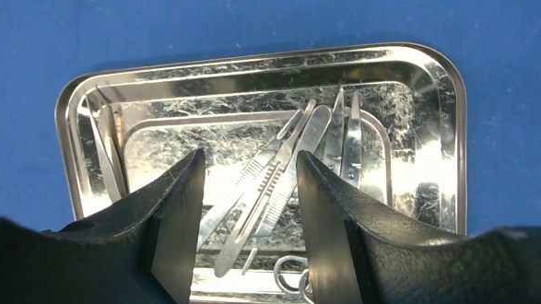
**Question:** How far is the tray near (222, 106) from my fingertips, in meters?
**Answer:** around 0.077 meters

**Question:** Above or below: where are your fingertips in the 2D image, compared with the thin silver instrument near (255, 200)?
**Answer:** above

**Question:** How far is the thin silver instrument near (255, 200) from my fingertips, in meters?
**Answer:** around 0.085 meters

